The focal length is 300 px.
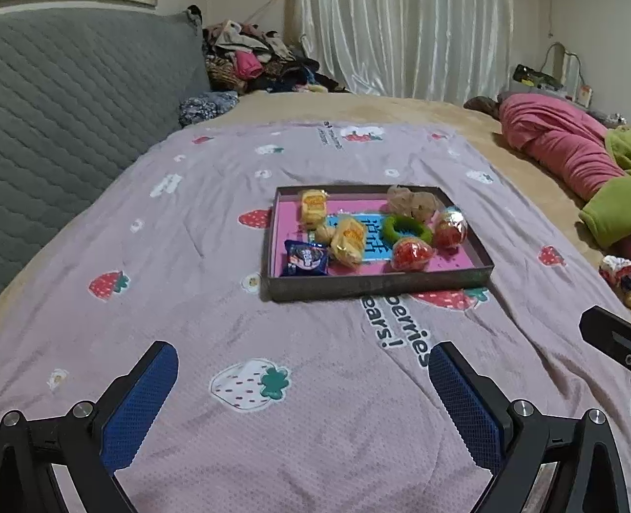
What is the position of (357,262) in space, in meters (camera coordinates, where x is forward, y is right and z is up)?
(0.392, 0.055, -0.007)

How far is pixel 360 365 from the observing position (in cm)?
28.6

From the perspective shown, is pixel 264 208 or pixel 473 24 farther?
pixel 473 24

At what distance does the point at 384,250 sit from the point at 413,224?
0.077 m

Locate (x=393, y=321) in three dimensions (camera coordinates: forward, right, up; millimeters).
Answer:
(336, 91, -75)

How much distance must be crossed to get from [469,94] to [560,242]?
2.743 metres

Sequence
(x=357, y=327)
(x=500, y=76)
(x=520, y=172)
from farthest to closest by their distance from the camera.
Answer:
(x=500, y=76)
(x=520, y=172)
(x=357, y=327)

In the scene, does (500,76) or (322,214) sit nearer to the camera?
(322,214)

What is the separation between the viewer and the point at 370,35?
2.015 m

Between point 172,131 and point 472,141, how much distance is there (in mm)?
1143

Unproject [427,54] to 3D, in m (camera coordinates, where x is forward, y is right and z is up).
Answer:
(2.162, 1.030, 1.826)

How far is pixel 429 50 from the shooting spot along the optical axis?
2130mm

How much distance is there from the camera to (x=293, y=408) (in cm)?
24.7

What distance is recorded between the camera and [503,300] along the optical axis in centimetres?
34.5

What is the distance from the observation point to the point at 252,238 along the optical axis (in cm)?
45.2

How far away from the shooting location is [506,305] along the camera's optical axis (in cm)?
33.7

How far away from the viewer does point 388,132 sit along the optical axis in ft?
2.837

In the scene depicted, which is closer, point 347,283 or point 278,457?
point 278,457

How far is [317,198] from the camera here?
0.494 meters

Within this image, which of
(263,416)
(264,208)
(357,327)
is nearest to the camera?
(263,416)

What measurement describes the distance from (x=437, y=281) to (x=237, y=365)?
26.1 centimetres

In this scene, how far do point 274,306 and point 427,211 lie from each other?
0.914 feet

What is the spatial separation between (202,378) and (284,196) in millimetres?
353
